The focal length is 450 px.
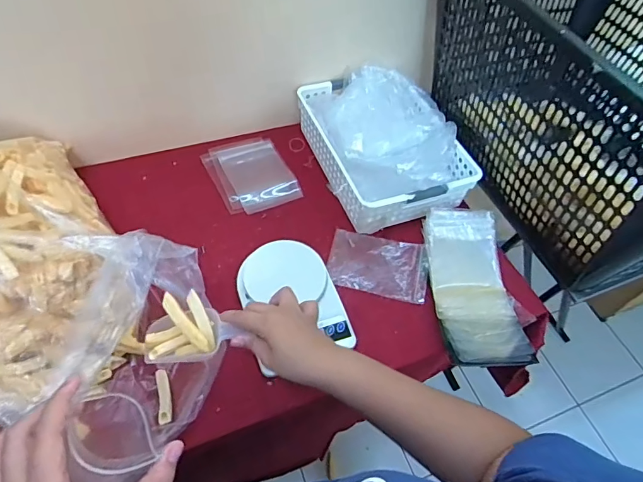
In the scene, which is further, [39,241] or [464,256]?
[464,256]

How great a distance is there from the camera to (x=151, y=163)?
2.573 ft

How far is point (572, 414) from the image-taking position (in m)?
1.516

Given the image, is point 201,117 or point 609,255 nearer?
point 609,255

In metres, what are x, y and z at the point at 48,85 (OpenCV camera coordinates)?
(-0.445, -0.253, 0.727)

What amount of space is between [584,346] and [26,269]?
1757mm

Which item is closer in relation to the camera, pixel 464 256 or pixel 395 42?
pixel 464 256

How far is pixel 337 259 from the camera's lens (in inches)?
26.86

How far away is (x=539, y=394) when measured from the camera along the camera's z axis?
1566mm

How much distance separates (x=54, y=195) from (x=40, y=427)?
37.6cm

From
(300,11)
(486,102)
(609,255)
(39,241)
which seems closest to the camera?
(39,241)

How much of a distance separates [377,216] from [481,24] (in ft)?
1.007

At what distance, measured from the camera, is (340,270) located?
2.208 ft

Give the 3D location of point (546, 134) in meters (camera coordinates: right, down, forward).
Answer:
(0.292, -0.138, 0.580)

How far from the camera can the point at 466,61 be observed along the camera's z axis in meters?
0.694

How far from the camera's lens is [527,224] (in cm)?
70.0

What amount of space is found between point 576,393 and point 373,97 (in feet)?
4.378

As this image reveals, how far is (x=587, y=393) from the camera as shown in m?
1.517

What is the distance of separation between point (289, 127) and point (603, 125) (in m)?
0.525

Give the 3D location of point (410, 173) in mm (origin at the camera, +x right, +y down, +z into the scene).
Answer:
(132, -100, 661)

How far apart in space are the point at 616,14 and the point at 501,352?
0.725 meters

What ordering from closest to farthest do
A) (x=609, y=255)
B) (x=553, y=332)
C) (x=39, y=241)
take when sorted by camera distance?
(x=39, y=241), (x=609, y=255), (x=553, y=332)

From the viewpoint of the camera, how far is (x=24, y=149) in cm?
60.1
